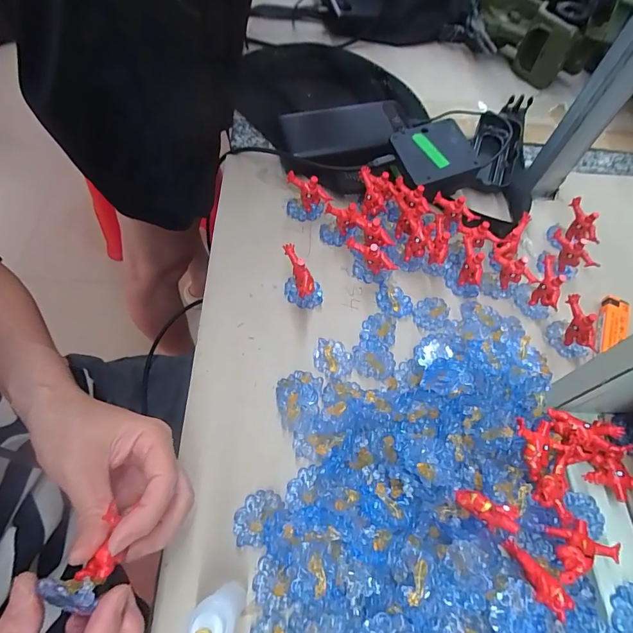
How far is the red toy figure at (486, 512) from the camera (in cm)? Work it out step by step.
Edges: (454, 497), (518, 525)
Actual size ≈ 4.5 cm
Size in pixels = √((518 − 454)² + (525 − 497)²) = 70 px
Focal length ≈ 400 px
Depth = focal length × actual size / size in pixels = 400 × 4.5 / 70 = 25.7 cm
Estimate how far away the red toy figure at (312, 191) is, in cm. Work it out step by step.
Edges: (287, 172), (310, 210)
Actual size ≈ 4.5 cm
Size in pixels = √((310 − 287)² + (210 − 172)²) = 44 px
Depth = focal length × actual size / size in pixels = 400 × 4.5 / 44 = 40.9 cm
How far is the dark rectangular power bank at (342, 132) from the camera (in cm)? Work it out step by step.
Edges: (285, 138), (404, 121)
Actual size ≈ 13.9 cm
Size in pixels = √((404 − 285)² + (138 − 121)²) = 120 px
Depth = focal length × actual size / size in pixels = 400 × 13.9 / 120 = 46.3 cm
